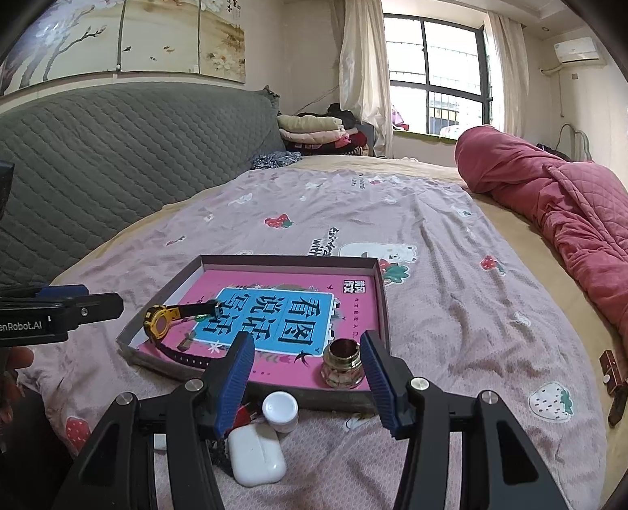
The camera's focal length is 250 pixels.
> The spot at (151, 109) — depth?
About 70.4 cm
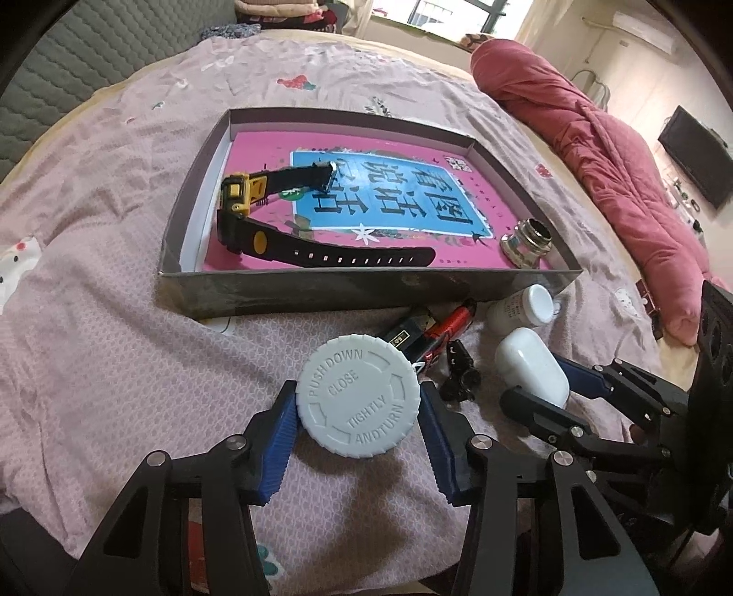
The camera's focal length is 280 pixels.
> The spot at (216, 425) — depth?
About 10.9 cm
